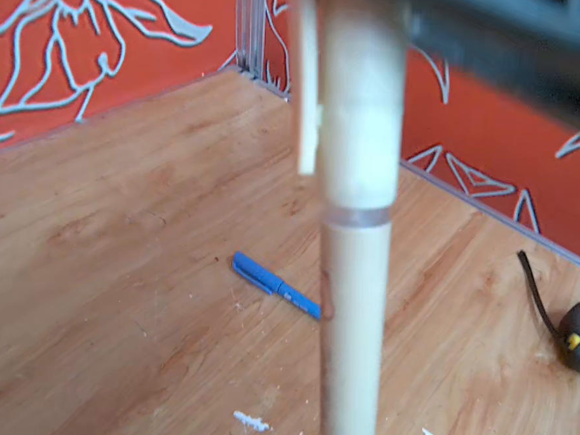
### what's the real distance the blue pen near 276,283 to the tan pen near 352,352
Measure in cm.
34.8 centimeters

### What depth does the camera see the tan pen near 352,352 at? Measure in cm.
7.4 centimeters

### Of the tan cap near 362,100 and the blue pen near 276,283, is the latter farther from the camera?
yes

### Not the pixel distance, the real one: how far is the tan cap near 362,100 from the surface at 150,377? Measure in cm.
34.3 centimeters

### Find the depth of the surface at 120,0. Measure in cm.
60.7 centimeters

